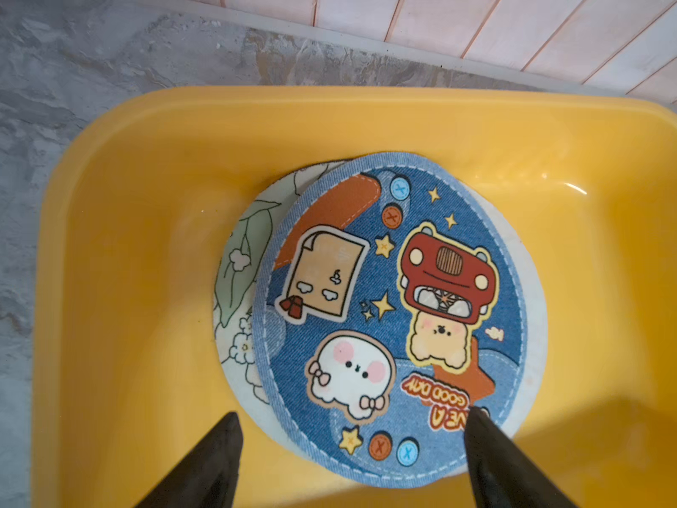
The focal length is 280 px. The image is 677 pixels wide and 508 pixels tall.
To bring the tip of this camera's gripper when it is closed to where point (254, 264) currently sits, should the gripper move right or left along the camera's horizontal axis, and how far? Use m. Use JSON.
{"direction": "left", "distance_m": 0.052}

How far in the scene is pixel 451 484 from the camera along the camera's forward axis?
0.555ft

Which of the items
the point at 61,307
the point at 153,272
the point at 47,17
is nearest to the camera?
the point at 61,307

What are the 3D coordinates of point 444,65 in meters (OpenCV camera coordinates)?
(0.096, -0.160, 0.253)

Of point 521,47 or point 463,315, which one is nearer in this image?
point 463,315

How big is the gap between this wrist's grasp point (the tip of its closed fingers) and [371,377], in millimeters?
65

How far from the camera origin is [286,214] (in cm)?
16.6

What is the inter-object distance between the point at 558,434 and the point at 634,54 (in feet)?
1.06

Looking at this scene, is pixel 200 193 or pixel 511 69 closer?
pixel 200 193

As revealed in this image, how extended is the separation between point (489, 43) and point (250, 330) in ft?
0.97

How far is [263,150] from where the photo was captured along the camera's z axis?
155 millimetres

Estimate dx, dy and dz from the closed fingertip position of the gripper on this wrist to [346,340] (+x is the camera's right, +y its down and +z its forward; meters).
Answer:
(-0.001, -0.006, 0.063)

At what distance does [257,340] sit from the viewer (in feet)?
0.50

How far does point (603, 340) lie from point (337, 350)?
0.694 feet

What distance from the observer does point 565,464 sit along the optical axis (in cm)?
18.4

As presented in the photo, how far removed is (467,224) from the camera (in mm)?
183

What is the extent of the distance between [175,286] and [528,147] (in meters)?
0.23

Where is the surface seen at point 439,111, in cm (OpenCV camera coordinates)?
(5.3, -7.0, 14.7)

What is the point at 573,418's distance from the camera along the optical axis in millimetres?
191

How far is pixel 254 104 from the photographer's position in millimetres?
129

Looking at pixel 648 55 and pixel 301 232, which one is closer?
pixel 301 232

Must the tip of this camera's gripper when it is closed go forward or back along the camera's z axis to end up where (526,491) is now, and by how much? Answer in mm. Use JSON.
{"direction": "back", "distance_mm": 36}

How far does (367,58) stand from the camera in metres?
0.22

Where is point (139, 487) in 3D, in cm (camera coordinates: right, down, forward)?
(-9.2, 10.2, 13.6)

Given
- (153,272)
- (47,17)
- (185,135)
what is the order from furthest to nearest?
1. (47,17)
2. (153,272)
3. (185,135)

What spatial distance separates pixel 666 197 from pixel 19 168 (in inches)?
15.88

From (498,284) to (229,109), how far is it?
0.18 metres
